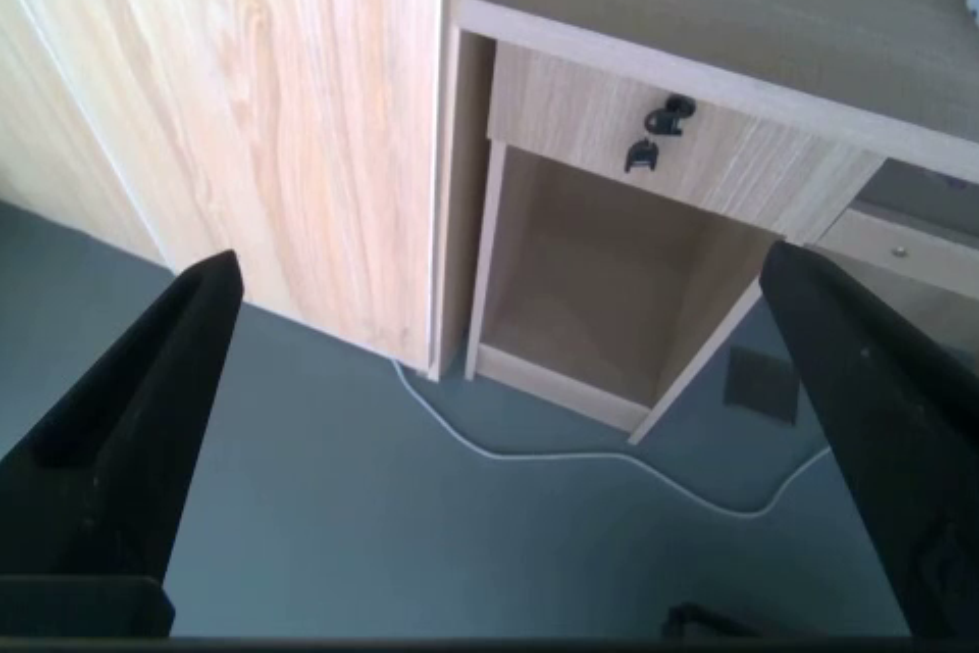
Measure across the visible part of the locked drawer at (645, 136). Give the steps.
Real size ≈ 28.5 cm
Opposite edges: (493, 87), (847, 201)
Apparent size = √((847 − 493)² + (201 − 87)²) = 372 px
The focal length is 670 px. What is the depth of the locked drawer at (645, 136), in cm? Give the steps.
Distance from the camera = focal length × real size / apparent size = 670 × 28.5 / 372 = 51.3 cm
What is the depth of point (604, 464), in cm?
104.5
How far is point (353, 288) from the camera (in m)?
0.865
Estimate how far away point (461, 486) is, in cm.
101.8
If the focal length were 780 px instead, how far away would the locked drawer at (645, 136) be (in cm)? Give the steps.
Distance from the camera = focal length × real size / apparent size = 780 × 28.5 / 372 = 59.8 cm
